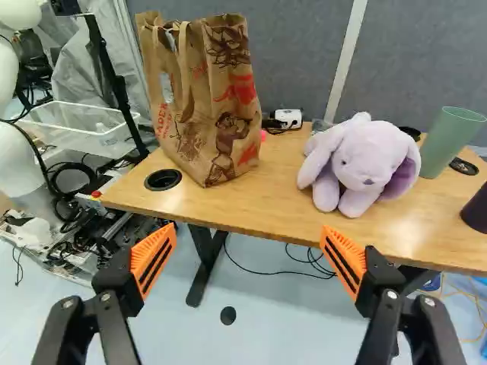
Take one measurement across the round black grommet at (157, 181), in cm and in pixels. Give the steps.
True span ≈ 9.2 cm
Opposite edges: (145, 186), (181, 173)
Span in pixels = √((181 − 145)² + (186 − 173)²) = 38 px
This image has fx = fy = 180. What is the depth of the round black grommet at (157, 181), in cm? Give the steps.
Distance = focal length × true span ÷ span in pixels = 180 × 9.2 ÷ 38 = 43.6 cm
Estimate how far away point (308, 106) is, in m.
0.771
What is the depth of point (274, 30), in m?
0.654
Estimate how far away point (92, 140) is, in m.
0.686
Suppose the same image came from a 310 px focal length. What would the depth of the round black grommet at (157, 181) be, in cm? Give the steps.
Distance = focal length × true span ÷ span in pixels = 310 × 9.2 ÷ 38 = 75.1 cm
